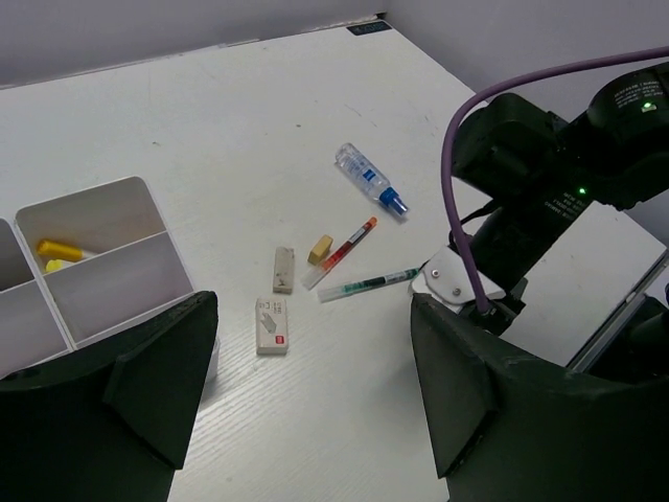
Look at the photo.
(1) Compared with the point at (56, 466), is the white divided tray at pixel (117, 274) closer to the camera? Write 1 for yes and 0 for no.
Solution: 0
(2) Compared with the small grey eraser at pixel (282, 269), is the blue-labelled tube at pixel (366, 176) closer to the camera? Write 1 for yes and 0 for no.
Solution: 0
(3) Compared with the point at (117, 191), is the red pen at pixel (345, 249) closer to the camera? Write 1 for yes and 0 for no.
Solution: 0
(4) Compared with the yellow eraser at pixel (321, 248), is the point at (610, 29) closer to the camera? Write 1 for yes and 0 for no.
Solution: 0
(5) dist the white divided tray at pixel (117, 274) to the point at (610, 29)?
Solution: I'd say 0.776 m.
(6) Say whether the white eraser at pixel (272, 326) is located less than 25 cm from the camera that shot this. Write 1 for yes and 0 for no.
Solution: 0
